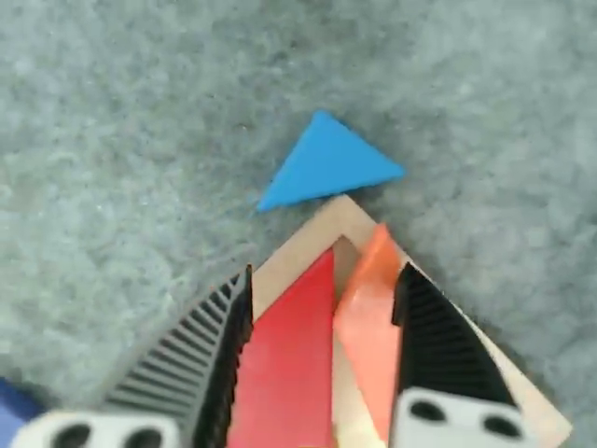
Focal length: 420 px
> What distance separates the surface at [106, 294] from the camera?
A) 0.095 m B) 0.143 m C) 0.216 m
B
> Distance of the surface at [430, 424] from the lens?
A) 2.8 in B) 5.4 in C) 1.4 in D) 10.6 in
A
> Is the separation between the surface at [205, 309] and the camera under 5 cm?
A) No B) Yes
A
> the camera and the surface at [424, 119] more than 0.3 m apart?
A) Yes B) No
B
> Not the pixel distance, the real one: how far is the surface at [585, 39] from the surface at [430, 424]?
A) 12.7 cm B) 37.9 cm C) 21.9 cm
A
